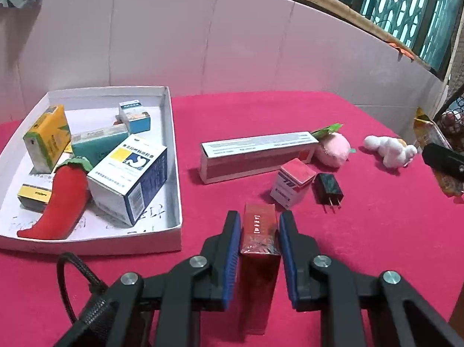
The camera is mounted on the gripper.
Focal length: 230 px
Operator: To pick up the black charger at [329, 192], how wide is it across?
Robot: 0.036 meters
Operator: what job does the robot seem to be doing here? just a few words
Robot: sorting small items into a tray
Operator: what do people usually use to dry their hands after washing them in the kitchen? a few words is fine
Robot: a dish towel or paper towel
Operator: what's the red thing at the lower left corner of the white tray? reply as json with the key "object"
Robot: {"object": "red chili pepper toy"}
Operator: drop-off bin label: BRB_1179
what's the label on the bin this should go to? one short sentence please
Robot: the drop-off bin label is BRB_1179.
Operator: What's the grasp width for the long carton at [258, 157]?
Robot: 0.051 meters
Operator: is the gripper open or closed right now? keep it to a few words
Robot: closed on an object
